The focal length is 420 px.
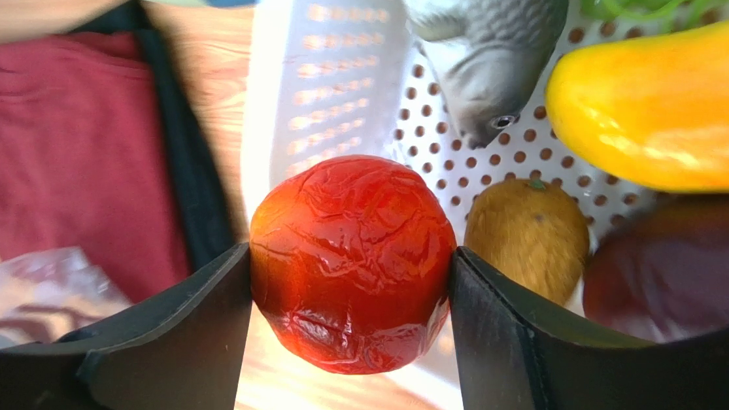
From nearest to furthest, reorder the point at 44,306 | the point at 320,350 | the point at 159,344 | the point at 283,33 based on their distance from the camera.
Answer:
the point at 159,344 < the point at 320,350 < the point at 283,33 < the point at 44,306

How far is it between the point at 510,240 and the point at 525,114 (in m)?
0.066

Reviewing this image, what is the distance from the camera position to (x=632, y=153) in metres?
0.158

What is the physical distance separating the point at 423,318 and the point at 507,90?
108 mm

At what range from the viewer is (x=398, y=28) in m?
0.212

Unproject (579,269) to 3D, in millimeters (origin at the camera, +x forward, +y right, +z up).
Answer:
(189, 95, -29)

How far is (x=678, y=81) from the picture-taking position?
5.77 inches

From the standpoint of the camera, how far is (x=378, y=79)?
0.713 ft

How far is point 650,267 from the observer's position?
0.510 feet

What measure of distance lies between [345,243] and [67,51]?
268 millimetres

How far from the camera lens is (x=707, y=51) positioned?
5.61 inches

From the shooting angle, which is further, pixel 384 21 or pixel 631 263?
pixel 384 21

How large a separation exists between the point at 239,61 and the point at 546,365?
271 millimetres

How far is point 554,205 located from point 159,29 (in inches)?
10.76

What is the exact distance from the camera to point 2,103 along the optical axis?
32.7 cm

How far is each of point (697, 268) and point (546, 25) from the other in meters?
0.101

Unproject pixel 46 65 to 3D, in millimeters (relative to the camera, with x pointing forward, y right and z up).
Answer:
(285, -223, 98)

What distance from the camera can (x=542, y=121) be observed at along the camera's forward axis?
20.8 centimetres

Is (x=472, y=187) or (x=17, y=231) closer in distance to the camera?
(x=472, y=187)

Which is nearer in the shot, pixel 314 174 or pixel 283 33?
pixel 314 174

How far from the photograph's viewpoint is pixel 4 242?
1.308 feet

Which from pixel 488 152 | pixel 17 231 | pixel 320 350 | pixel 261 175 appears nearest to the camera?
pixel 320 350

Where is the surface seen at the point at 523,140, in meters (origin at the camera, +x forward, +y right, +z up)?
(0.215, 0.080, 0.033)
